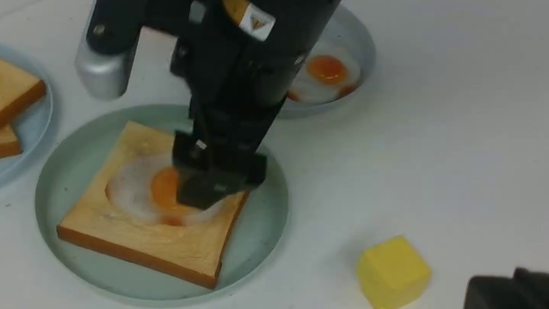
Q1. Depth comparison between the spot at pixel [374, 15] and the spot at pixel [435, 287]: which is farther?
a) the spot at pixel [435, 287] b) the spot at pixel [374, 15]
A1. b

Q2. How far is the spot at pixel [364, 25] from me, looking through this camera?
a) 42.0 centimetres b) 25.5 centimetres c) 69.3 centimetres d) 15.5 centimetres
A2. c

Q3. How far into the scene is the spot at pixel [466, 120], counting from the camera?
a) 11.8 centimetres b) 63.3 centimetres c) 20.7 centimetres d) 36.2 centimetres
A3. b

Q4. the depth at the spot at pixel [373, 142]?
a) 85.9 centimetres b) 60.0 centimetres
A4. b

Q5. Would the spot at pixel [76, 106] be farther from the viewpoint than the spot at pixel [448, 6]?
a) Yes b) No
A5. b

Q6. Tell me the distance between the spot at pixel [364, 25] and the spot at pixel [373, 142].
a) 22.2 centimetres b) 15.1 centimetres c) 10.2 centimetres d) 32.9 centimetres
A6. b

